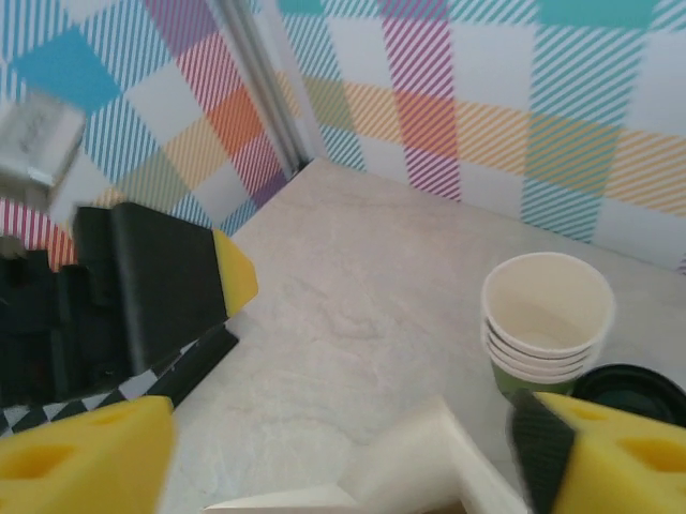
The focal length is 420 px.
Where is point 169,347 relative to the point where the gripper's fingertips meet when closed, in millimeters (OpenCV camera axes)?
(-58, -5, 48)

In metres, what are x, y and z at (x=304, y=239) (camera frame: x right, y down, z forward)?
(-0.050, -0.029, 0.646)

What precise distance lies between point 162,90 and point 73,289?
0.532m

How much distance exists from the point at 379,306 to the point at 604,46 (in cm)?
34.5

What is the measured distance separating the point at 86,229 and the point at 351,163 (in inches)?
23.99

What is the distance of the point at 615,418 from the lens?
0.075m

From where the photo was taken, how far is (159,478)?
8.9cm

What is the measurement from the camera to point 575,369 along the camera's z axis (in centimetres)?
30.8

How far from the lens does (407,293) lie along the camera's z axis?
0.532 metres

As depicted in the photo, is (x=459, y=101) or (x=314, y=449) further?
(x=459, y=101)

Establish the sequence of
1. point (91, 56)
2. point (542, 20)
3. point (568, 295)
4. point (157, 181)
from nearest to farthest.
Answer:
point (568, 295), point (542, 20), point (91, 56), point (157, 181)

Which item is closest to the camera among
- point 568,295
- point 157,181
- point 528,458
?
point 528,458

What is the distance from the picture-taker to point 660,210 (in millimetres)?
420

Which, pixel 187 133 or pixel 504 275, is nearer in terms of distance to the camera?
pixel 504 275

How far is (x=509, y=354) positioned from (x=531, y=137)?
26.1 cm

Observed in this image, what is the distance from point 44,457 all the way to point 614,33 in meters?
0.443

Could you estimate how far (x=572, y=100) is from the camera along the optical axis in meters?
0.400

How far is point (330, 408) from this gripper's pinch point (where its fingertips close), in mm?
392

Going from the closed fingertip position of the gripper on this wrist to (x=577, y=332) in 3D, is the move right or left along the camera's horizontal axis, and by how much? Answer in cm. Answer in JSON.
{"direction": "right", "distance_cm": 19.5}

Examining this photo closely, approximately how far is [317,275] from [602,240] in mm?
357

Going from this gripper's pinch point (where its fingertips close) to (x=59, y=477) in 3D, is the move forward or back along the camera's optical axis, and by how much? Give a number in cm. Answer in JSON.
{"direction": "back", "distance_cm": 3.3}

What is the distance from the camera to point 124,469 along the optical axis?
0.245 ft

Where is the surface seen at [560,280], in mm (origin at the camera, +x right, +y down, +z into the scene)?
(179, 17, 337)

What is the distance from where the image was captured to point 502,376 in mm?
367

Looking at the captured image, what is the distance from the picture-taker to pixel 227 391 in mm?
510

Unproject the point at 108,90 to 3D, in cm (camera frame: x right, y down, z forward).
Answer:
(-29.3, -21.5, 53.3)

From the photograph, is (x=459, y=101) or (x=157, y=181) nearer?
(x=459, y=101)
